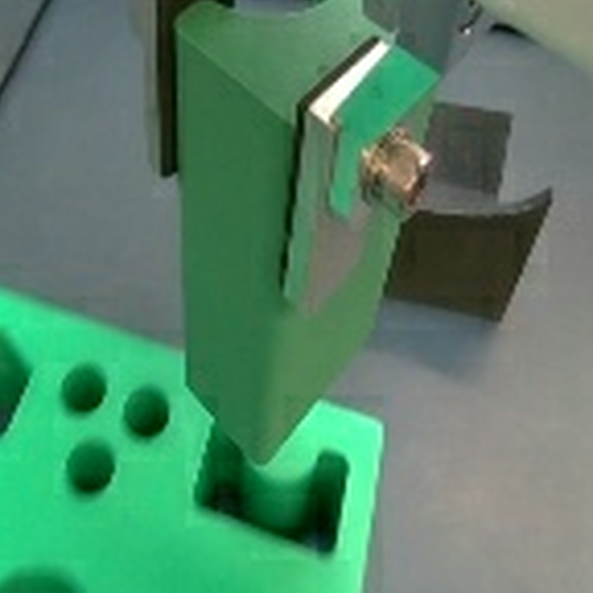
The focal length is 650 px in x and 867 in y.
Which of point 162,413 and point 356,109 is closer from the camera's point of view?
point 356,109

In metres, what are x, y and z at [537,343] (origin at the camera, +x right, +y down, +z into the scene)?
(0.138, 0.021, 0.396)

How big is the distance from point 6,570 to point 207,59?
0.194 m

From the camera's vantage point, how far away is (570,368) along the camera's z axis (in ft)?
1.276

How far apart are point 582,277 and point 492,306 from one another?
0.220 ft

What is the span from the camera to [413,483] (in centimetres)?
34.2

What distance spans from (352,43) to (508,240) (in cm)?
25.7

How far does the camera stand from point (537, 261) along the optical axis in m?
0.429

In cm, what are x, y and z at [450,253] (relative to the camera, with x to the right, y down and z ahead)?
(8.5, -1.8, 37.8)

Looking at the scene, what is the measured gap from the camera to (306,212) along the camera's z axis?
0.407 feet

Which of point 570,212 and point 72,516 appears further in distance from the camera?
point 570,212

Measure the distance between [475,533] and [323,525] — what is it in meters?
0.078

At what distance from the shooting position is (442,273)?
1.273ft

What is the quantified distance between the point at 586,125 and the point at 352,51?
0.421 m

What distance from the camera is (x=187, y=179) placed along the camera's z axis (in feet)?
0.498

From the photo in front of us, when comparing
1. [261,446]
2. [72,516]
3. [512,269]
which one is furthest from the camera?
[512,269]

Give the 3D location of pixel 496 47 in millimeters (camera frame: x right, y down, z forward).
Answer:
(155, -147, 540)

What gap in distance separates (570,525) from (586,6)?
31.4cm

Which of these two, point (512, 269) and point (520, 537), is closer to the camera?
point (520, 537)

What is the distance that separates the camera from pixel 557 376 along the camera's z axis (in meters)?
0.386

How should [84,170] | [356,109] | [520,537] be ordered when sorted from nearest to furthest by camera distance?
[356,109]
[520,537]
[84,170]

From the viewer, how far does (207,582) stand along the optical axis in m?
0.254

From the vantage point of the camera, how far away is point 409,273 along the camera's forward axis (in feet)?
1.282
